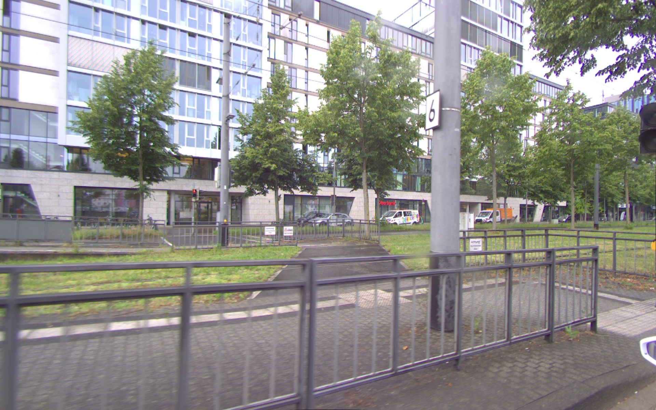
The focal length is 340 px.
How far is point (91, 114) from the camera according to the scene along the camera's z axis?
19515 mm

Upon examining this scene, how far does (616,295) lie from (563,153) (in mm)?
24979

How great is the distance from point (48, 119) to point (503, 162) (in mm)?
48505

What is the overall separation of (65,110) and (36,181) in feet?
21.7

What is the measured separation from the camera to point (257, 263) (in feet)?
26.0

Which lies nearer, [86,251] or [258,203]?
[86,251]

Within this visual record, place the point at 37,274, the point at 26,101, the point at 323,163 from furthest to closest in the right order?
the point at 323,163 → the point at 26,101 → the point at 37,274

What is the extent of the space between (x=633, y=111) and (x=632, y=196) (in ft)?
225

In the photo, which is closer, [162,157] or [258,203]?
[162,157]

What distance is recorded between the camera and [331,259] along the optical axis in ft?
29.8

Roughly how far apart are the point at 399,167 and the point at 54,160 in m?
31.5

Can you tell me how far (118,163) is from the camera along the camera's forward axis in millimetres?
22606

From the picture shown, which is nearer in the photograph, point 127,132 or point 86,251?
point 86,251

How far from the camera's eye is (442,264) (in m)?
3.69

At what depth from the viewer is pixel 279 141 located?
26.9 metres

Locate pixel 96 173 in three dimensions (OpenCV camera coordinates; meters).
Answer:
(-22.12, -3.09, 31.82)

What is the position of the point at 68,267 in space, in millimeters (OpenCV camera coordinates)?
(-5743, 1266, 7365)

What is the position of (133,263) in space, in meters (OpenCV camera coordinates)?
(-4.71, 1.28, 8.05)

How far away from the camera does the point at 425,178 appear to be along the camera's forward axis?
39.2 meters

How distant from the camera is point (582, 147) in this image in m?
26.2

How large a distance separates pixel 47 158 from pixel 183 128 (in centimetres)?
1180

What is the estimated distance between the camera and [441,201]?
3.74 metres

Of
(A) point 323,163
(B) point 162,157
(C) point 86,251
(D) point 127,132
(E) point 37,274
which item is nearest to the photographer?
(E) point 37,274
